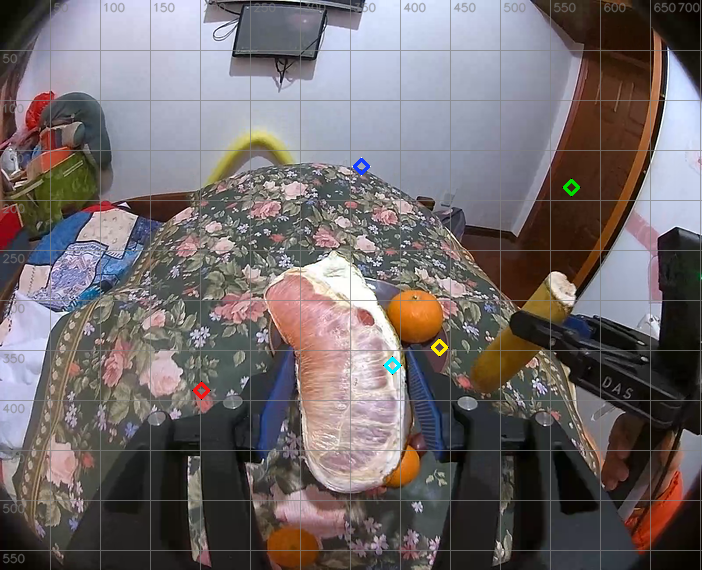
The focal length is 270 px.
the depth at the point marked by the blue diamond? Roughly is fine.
Looking through the camera, the point marked by the blue diamond is about 144 centimeters away.
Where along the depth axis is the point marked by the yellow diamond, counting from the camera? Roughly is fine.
As far as I can tell, the point marked by the yellow diamond is 28 centimeters from the camera.
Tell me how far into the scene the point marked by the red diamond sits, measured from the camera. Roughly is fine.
The camera sees the point marked by the red diamond at a depth of 20 centimeters.
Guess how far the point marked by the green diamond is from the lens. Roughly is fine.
The z-distance from the camera to the point marked by the green diamond is 144 centimeters.
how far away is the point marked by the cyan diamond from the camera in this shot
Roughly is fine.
Measured from the camera, the point marked by the cyan diamond is 11 centimeters away.
